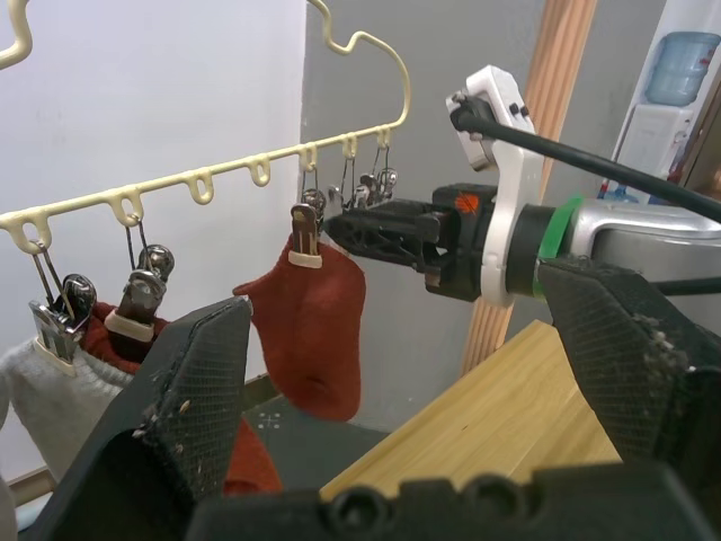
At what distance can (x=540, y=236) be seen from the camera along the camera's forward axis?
18.3cm

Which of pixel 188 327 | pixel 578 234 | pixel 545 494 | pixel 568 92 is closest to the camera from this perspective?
pixel 545 494

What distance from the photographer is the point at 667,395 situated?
6.4 cm

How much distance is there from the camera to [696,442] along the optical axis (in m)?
0.06

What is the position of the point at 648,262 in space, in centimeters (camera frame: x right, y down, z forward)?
(10.7, -0.2, 17.0)

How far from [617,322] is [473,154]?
153mm

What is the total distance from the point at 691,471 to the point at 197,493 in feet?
0.24

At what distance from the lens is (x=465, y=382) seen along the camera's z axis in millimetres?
535

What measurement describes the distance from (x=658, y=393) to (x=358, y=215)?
6.27 inches

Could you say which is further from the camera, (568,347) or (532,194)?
(532,194)

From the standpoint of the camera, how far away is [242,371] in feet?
0.34

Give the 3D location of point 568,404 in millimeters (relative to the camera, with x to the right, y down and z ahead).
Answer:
(239, 163, 528)

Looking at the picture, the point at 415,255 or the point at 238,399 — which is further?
the point at 415,255

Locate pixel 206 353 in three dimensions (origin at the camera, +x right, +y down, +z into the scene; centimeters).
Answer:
(-2.9, 1.6, 8.1)

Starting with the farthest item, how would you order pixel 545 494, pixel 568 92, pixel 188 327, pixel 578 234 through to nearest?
pixel 568 92 > pixel 578 234 > pixel 188 327 > pixel 545 494

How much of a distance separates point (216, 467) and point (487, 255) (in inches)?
5.56

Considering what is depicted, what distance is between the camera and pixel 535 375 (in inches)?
22.31

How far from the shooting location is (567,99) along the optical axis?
1.452 feet

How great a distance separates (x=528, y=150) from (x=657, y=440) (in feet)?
0.43

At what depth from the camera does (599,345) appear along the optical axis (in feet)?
0.27

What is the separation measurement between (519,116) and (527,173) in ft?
0.09

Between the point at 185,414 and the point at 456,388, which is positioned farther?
the point at 456,388

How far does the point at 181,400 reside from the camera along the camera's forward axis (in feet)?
0.23
